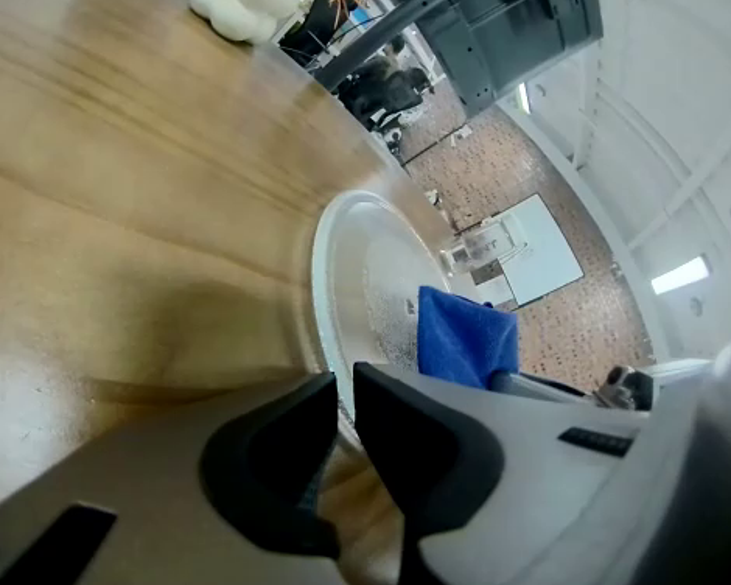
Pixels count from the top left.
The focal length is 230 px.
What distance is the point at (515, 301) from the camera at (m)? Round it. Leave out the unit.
2.8

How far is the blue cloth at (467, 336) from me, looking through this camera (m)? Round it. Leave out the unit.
0.2

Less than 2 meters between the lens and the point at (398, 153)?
no

